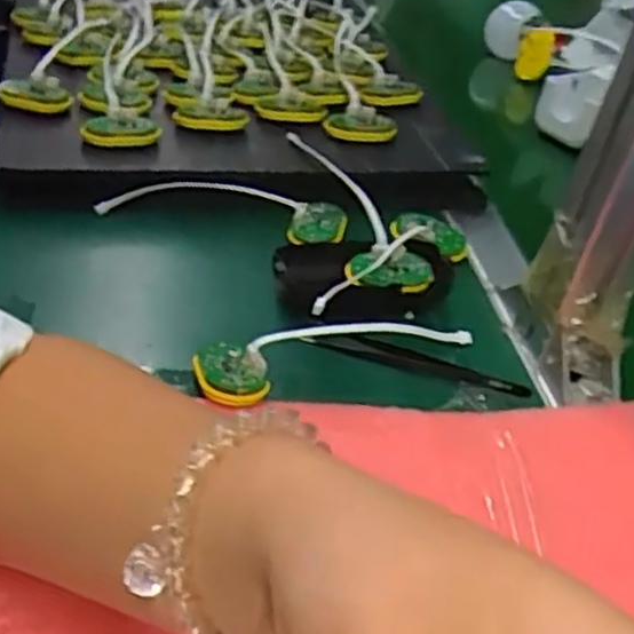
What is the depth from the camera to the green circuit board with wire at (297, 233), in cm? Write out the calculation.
Edges: (98, 203), (342, 239)
Physical size across the line of sight ~ 17.3 cm
Apparent size = sqrt((342 - 98)**2 + (239 - 203)**2) = 247 px
Focal length ~ 800 px
Depth = focal length * physical size / apparent size = 800 * 17.3 / 247 = 56.0 cm
